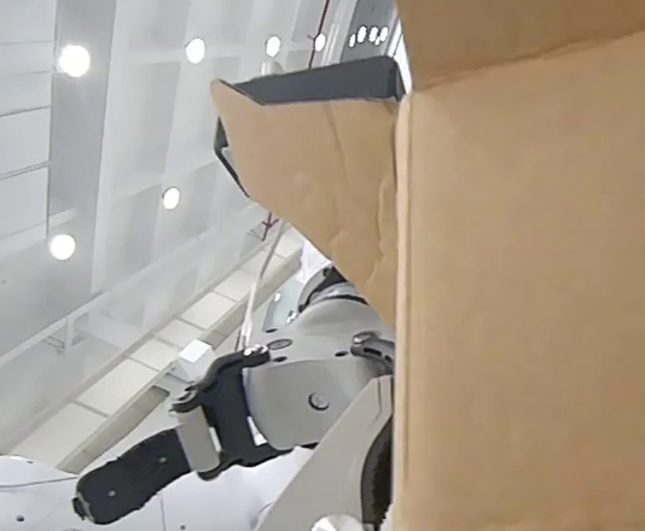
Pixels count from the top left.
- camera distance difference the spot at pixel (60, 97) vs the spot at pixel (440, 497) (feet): 17.4
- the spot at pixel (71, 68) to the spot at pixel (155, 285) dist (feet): 7.0
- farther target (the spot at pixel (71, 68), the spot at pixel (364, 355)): spot at pixel (71, 68)
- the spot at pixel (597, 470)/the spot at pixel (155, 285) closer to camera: spot at pixel (597, 470)
